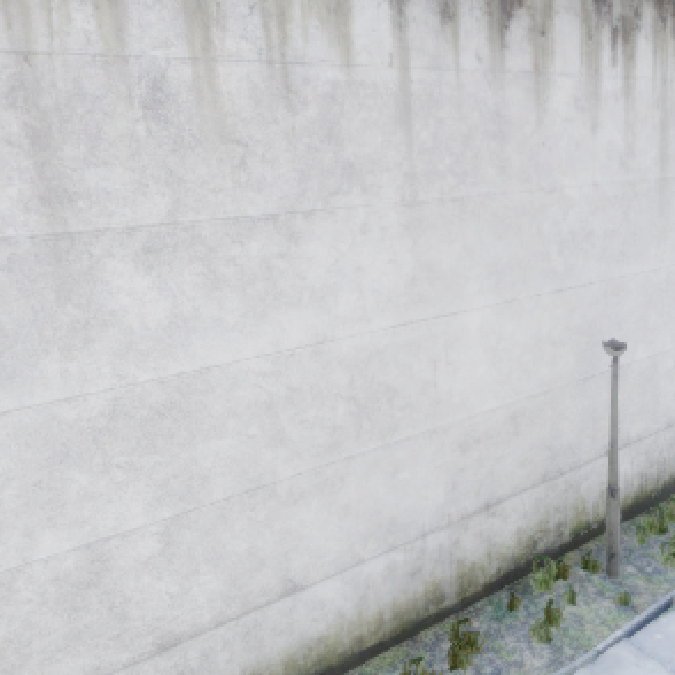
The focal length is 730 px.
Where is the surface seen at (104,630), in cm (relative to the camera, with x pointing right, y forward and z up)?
(-201, 723, -264)

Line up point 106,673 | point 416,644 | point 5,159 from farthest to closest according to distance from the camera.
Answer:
1. point 416,644
2. point 106,673
3. point 5,159

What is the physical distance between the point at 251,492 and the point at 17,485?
206 cm

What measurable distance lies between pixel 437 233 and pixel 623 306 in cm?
362

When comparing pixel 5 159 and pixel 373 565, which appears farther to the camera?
pixel 373 565

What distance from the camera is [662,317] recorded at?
34.9 ft

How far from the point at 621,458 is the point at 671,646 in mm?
3086

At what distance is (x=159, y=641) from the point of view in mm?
7514

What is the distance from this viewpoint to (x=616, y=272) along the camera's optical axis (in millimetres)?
9909

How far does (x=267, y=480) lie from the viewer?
776cm

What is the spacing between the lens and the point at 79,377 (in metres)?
6.71

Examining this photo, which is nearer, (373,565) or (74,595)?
(74,595)

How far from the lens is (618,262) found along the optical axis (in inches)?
390

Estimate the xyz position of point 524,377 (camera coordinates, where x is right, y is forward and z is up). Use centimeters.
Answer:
(249, 935, -52)

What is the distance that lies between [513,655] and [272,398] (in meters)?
4.26

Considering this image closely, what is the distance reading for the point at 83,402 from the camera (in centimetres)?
677

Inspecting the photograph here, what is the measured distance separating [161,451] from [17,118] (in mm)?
3028

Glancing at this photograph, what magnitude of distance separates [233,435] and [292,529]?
1.31 m

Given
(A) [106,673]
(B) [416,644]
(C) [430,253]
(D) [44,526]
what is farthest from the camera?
(B) [416,644]

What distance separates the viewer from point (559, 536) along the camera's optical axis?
33.7ft

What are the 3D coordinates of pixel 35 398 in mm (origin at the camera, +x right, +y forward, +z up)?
(-2369, 6578, -485)

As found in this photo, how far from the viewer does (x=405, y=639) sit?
9.10 m

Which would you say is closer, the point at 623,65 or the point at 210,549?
the point at 210,549
